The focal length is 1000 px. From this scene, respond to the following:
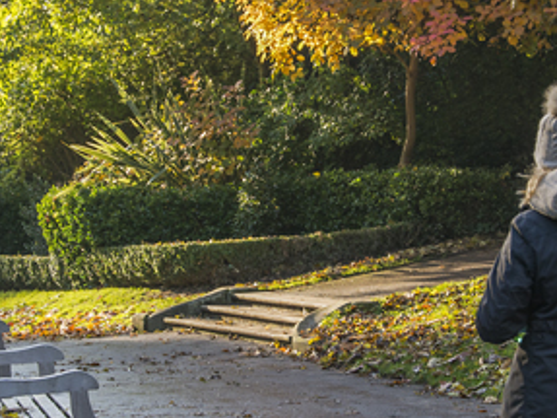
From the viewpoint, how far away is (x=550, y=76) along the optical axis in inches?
800

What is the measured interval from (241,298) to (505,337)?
11.2 meters

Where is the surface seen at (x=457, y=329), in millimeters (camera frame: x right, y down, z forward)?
(1883, 1268, 10440)

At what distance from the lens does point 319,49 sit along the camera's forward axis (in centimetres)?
1649

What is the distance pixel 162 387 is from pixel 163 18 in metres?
11.8

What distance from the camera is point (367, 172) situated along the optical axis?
18.6 meters

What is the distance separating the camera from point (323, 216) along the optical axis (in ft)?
61.5

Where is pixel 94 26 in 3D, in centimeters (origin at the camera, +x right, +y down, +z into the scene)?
(-377, -374, 2072)

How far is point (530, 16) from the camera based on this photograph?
1550cm

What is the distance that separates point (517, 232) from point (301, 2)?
13.1 m

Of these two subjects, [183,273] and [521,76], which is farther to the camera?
[521,76]

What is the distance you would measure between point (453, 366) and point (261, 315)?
14.1ft

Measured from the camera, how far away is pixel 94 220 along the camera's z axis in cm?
1758

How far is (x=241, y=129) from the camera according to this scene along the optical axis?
19.1 metres

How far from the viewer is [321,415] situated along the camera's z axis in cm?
805

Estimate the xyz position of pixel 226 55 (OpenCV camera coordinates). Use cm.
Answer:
(-114, -337, 2208)

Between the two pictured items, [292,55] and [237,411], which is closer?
[237,411]

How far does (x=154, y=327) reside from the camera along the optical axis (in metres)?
14.0

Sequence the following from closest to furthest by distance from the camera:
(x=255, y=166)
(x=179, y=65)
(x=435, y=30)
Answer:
(x=435, y=30)
(x=255, y=166)
(x=179, y=65)

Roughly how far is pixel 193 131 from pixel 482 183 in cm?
552

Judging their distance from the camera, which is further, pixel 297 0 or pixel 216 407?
pixel 297 0

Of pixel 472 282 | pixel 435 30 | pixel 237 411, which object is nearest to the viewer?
pixel 237 411

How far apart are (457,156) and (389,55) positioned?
3036mm
